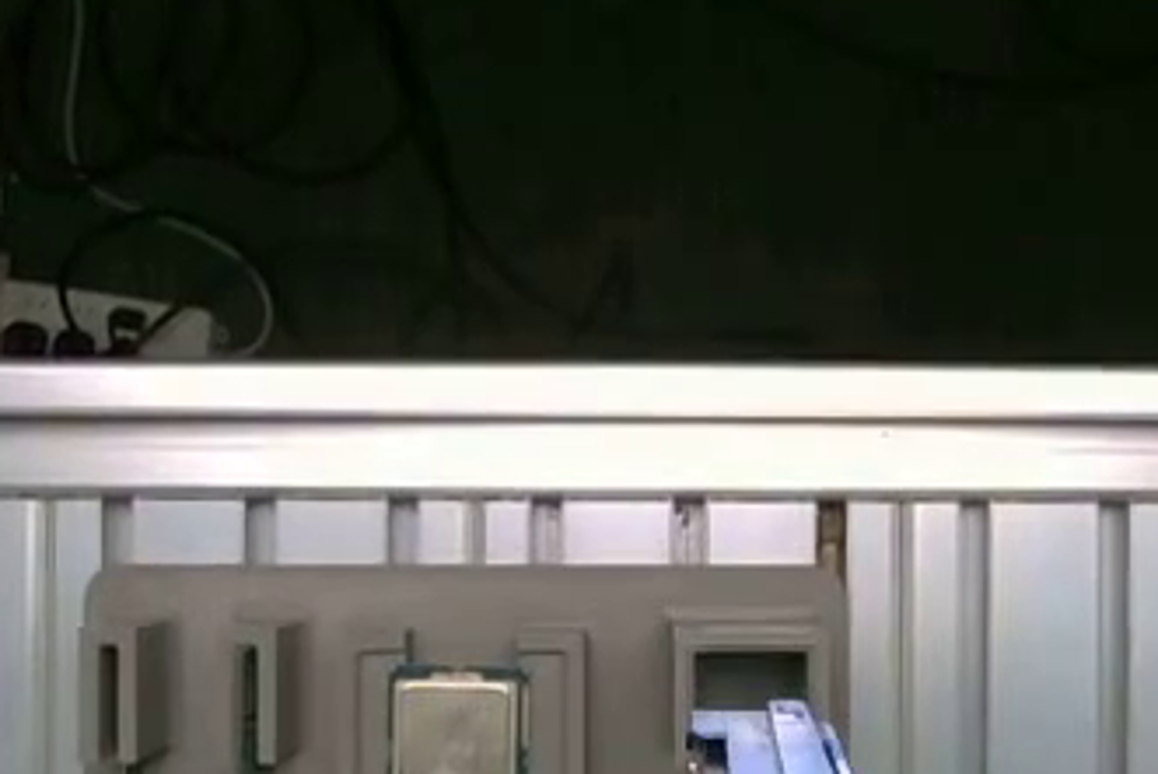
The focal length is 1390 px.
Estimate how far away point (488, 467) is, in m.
0.387
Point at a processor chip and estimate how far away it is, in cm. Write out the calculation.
Pixel: (456, 719)
Endpoints: (395, 735), (524, 740)
Apparent span = √((524 − 395)² + (740 − 735)²) = 129 px
Actual span ≈ 3.4 cm
Distance from the camera = focal length × actual span / apparent span = 1390 × 3.4 / 129 = 36.6 cm
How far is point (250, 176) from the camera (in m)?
1.221
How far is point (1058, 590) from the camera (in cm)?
39.3
